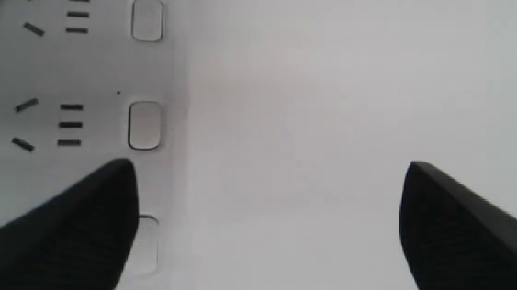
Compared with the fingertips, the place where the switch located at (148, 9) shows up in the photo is higher.
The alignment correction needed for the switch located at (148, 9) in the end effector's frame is 46 millimeters to the left and 41 millimeters up.
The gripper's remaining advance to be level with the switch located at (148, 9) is 77 millimeters.
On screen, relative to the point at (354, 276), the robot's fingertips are higher.
